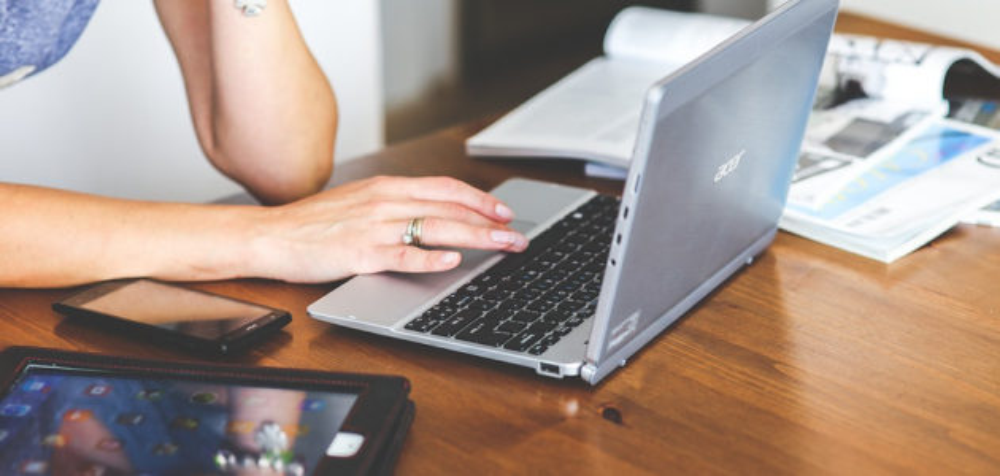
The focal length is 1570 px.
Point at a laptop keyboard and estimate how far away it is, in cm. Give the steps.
Position in the image: (532, 287)
Edges: (443, 337), (619, 202)
Span in pixels = sqrt((619 - 443)^2 + (337 - 202)^2) = 222 px
Physical span ≈ 12.1 cm
Distance from the camera = focal length * physical span / span in pixels = 1570 * 12.1 / 222 = 85.6 cm
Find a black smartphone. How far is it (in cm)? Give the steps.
Position in the image: (173, 313)
Edges: (59, 300), (288, 322)
Span in pixels = sqrt((288 - 59)^2 + (322 - 300)^2) = 230 px
Physical span ≈ 12.4 cm
Distance from the camera = focal length * physical span / span in pixels = 1570 * 12.4 / 230 = 84.6 cm
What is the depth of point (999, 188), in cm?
99.6
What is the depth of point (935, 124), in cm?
110.9
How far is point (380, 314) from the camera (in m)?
0.840
